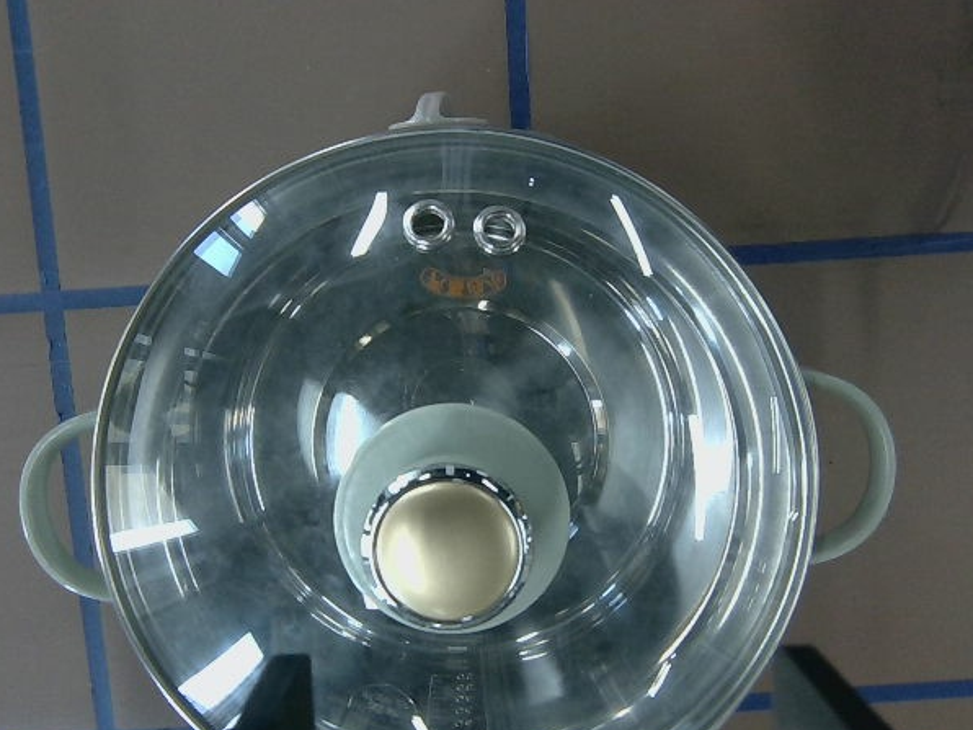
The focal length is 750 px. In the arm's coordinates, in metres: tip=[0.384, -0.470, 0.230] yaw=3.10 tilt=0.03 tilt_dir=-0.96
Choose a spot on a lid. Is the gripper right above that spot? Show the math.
Lid: pixel (257, 402)
Where the gripper would land: (528, 594)
Error right in the image ≈ -0.095 m
Error up in the image ≈ 0.046 m
Image right, in the arm's axes = (cos(yaw), sin(yaw)) = (cos(3.10), sin(3.10)) = (-0.999, 0.042)
Image up, in the arm's axes = (-sin(yaw), cos(yaw)) = (-0.042, -0.999)
Move = error right × image right + error up × image up = -0.095 × (-0.999, 0.042) + 0.046 × (-0.042, -0.999) = (0.093, -0.050) m
New position = tip + move = (0.384, -0.470) + (0.093, -0.050) = (0.477, -0.520) m
Length of the move = √(0.093² + (-0.050)²) = 0.106 m
Lined up (within 0.02 m)? 0.106 ≥ 0.02, so no
